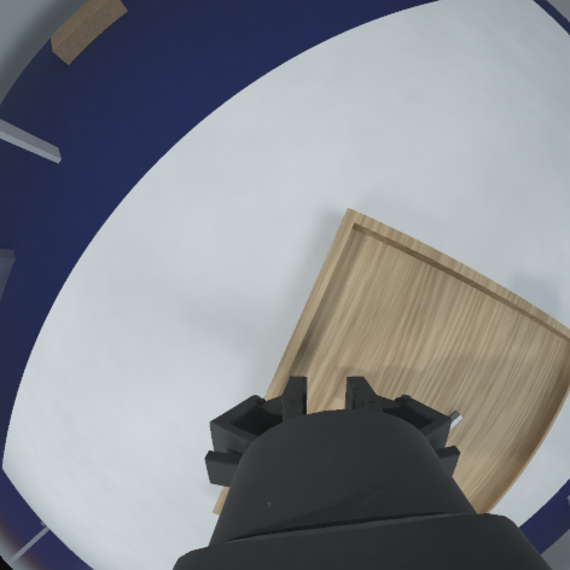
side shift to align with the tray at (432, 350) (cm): 8 right
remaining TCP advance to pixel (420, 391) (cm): 4
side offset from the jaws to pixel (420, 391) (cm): 7 right
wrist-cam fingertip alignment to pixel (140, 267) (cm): 15 left, 7 up
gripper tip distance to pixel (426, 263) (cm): 11
